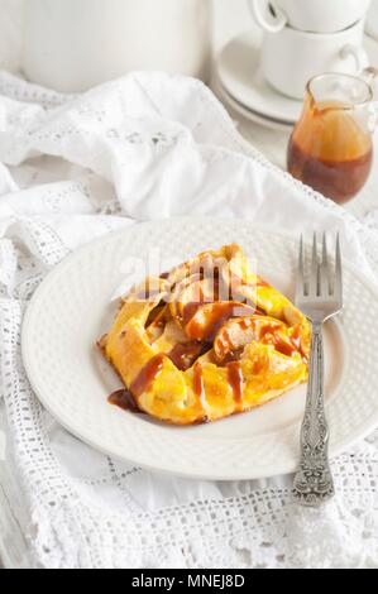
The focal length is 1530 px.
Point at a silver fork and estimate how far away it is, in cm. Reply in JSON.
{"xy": [316, 424], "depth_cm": 86.4}
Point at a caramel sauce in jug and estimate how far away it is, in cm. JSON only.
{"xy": [330, 151], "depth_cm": 106.2}
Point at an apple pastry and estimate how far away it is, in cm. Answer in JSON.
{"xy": [205, 341], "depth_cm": 91.1}
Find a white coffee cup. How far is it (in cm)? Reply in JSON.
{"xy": [310, 57], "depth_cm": 113.9}
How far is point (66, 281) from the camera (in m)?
0.96
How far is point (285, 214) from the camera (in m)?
1.06
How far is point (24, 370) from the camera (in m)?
0.92
